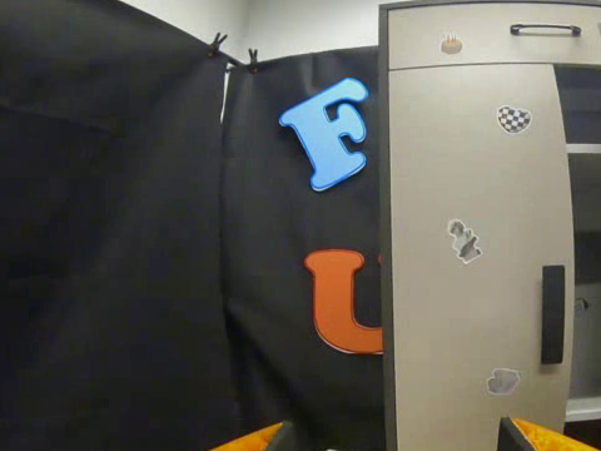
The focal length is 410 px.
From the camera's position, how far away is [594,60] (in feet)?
1.397

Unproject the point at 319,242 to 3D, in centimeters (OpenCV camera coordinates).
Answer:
(5.2, 5.2, 108.4)

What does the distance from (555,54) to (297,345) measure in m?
0.995

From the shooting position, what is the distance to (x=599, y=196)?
65.0 centimetres

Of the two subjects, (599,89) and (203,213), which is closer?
(599,89)

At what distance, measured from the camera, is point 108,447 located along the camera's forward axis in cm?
66.5

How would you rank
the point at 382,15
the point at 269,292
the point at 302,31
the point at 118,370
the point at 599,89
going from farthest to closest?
the point at 302,31 → the point at 269,292 → the point at 118,370 → the point at 382,15 → the point at 599,89

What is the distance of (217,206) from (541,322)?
86.4cm

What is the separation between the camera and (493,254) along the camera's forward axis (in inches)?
18.39

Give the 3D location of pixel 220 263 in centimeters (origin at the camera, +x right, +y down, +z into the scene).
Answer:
(-22.7, 11.7, 110.0)

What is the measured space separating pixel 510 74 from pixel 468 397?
0.533 metres

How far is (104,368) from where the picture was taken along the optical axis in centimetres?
72.2

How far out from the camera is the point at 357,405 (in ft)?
3.317

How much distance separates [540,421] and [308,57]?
123.0cm

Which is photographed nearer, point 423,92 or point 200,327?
point 423,92

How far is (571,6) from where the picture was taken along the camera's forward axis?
0.443m

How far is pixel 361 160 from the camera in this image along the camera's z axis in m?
1.076

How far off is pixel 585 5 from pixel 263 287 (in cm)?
105.0

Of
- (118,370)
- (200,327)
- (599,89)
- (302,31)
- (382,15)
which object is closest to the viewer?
(599,89)

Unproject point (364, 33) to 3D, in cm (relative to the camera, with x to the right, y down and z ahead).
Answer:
(20.2, -86.5, 139.1)

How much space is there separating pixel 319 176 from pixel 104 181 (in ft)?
1.910

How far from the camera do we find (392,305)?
513 mm

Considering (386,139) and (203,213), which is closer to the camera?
(386,139)
